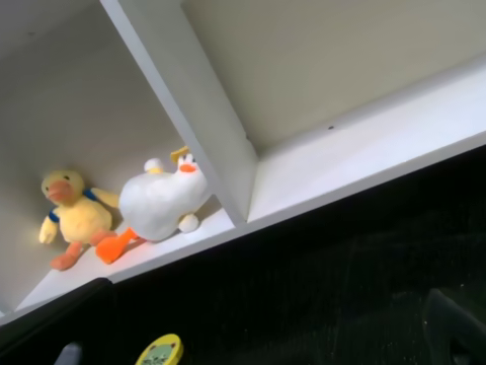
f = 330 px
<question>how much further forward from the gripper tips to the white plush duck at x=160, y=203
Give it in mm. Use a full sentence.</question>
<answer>Measured along the approach axis, the fingertips are short of the white plush duck at x=160, y=203 by 221 mm.</answer>
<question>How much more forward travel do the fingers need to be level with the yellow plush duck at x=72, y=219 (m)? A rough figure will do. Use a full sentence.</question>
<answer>Depth-wise, along the approach, the yellow plush duck at x=72, y=219 lies in front of the fingers by 0.29 m.</answer>
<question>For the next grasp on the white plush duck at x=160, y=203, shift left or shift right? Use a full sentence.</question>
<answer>In this image, the white plush duck at x=160, y=203 sits on the gripper's left.</answer>
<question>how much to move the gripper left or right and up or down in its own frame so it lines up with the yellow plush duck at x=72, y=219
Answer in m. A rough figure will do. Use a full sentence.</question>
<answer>In the gripper's frame, pointing the fingers straight at the yellow plush duck at x=72, y=219 calls for a shift of 0.28 m to the left and 0.17 m down.</answer>
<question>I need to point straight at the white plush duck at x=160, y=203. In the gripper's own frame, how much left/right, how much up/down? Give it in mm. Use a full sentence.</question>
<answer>The sideways and vertical offset from the gripper's axis to the white plush duck at x=160, y=203 is 124 mm to the left and 106 mm down.</answer>
